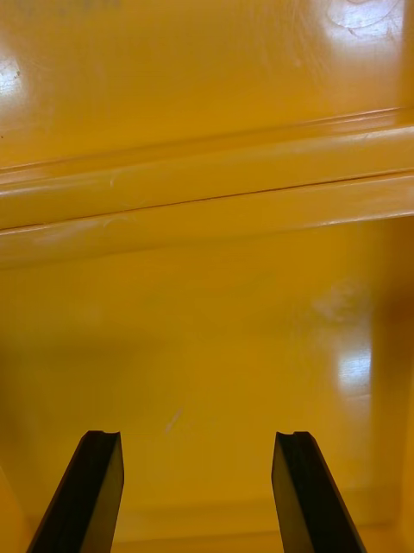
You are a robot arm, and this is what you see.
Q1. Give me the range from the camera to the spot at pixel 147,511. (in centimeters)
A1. That's 27.2 centimeters.

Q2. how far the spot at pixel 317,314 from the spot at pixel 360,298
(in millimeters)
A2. 26 millimeters

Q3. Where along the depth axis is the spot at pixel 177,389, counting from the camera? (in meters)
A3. 0.226 meters from the camera.

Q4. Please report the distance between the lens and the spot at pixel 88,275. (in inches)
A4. 7.8 inches or so.

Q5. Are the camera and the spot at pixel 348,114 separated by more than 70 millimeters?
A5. yep

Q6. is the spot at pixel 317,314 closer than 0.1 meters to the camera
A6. nope

